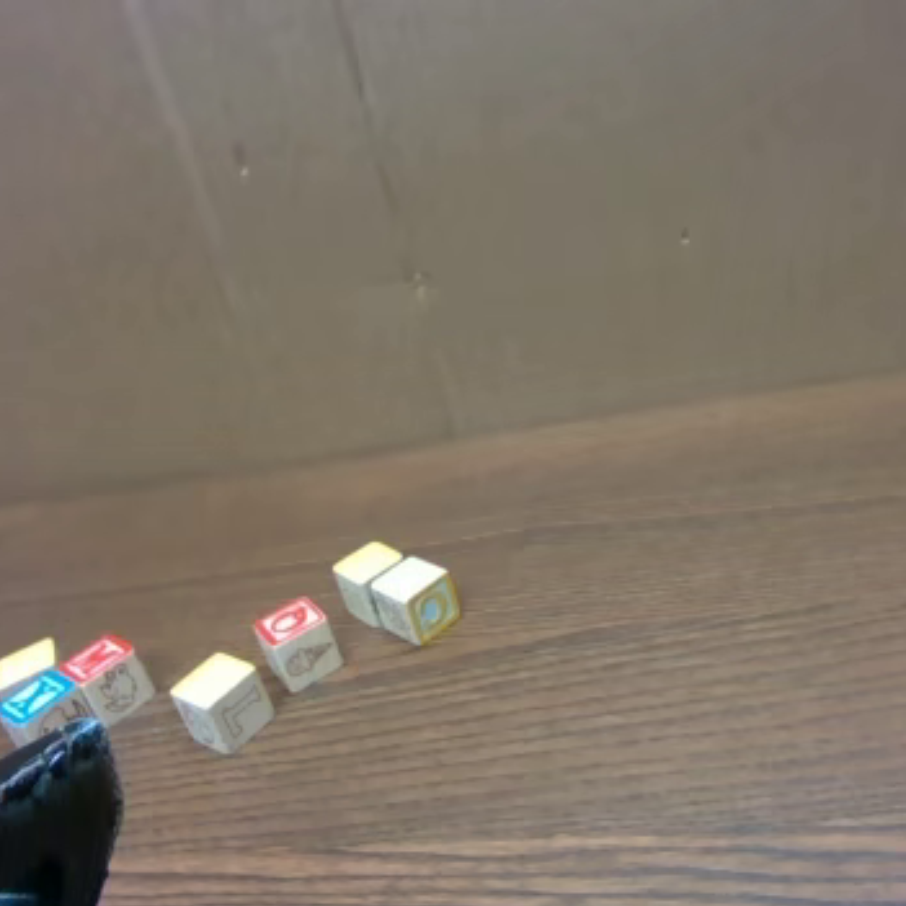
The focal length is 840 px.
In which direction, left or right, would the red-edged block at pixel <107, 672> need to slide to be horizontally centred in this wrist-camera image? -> Right
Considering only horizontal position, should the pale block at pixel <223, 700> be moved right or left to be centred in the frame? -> Right
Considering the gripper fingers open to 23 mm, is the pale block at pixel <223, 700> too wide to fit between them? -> Yep
